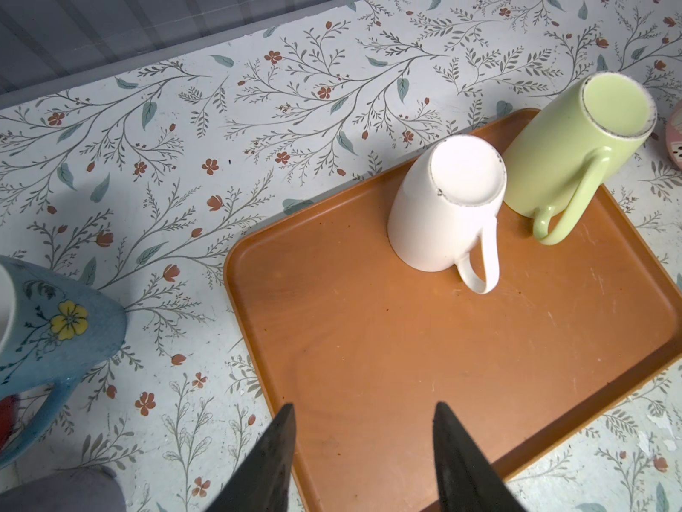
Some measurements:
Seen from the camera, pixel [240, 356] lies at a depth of 26.2 centimeters.
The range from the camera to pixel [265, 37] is 34.9 centimeters.
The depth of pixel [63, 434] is 25.3 centimeters.
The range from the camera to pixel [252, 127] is 32.0 centimeters.
